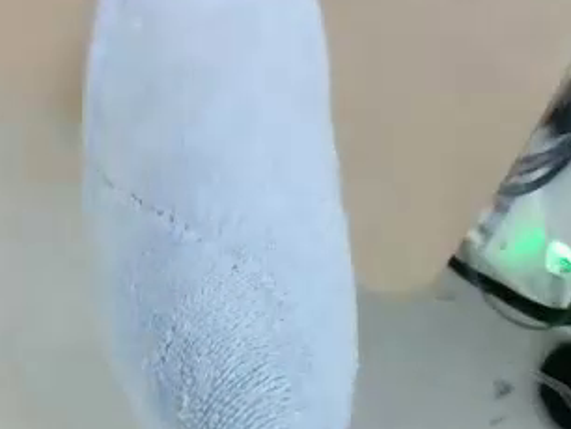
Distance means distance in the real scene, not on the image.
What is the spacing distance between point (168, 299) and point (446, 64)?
38.8 cm

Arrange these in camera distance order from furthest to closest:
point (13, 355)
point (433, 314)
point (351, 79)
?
1. point (433, 314)
2. point (13, 355)
3. point (351, 79)

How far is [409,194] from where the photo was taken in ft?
1.641

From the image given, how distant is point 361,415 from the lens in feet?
5.232

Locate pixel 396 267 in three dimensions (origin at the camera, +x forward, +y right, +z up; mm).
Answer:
(515, 86, -39)

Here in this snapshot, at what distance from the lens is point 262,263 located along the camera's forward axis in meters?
0.141

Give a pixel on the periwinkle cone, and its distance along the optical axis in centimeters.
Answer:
[221, 228], 14.3 centimeters

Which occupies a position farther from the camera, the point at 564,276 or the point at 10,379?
the point at 10,379

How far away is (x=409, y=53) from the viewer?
47.0 centimetres

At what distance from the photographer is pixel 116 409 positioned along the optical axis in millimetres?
1448

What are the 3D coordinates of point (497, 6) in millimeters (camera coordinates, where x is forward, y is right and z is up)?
(473, 158, 156)

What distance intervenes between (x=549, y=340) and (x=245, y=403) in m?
1.707

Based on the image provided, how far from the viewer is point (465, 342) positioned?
1607mm

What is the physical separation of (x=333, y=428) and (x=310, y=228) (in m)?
0.043

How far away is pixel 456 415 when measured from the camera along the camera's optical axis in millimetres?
1665

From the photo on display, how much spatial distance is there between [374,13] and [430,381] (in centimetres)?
131.4

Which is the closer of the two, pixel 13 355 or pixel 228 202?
pixel 228 202

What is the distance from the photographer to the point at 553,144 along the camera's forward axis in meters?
0.643
